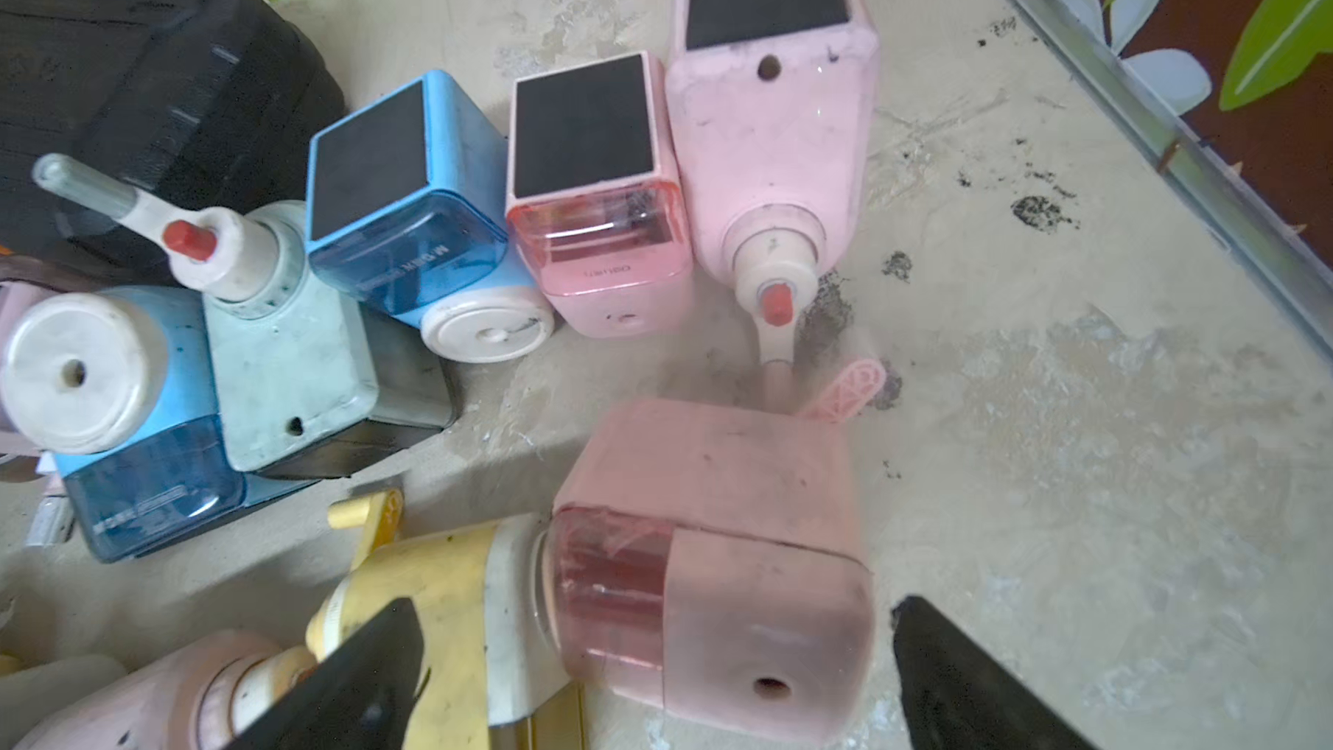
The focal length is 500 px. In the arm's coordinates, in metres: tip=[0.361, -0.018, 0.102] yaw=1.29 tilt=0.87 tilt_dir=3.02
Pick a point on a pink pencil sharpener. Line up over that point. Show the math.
Pink pencil sharpener: at (595, 210)
Going straight down, the gripper lands at: (669, 619)
Offset right in the image: about -0.021 m
Offset up in the image: about 0.100 m
Image right, in the arm's axes = (cos(yaw), sin(yaw)) = (cos(1.29), sin(1.29)) = (0.277, 0.961)
Image up, in the arm's axes = (-sin(yaw), cos(yaw)) = (-0.961, 0.277)
Move = offset right * image right + offset up * image up = -0.021 * (0.277, 0.961) + 0.100 * (-0.961, 0.277) = (-0.102, 0.008) m
Target = tip + move = (0.361, -0.018) + (-0.102, 0.008) = (0.259, -0.010) m
Length of the move = sqrt((-0.102)^2 + 0.008^2) = 0.102 m
Lined up before the move (within 0.02 m)? 0.102 >= 0.02, so no
